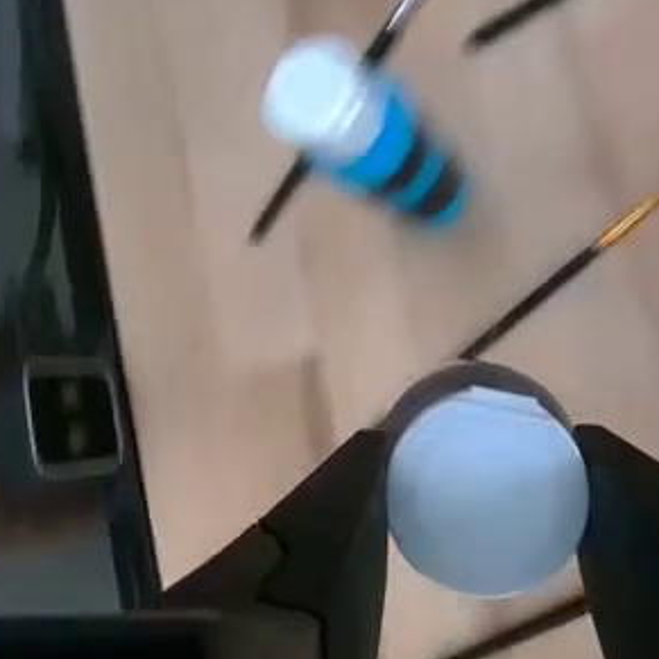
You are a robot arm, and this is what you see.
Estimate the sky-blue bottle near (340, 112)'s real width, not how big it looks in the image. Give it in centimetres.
3.2 cm
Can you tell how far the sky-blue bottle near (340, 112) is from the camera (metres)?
0.198 m
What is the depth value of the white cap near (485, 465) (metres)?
0.096 m
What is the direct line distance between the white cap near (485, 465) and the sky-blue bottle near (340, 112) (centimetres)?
13.0 cm
